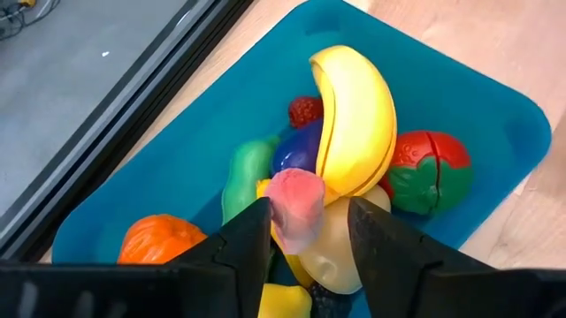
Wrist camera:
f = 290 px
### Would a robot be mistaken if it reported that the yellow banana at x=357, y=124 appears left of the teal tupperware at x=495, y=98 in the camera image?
no

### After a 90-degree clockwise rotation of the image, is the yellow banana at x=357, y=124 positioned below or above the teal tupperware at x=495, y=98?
above

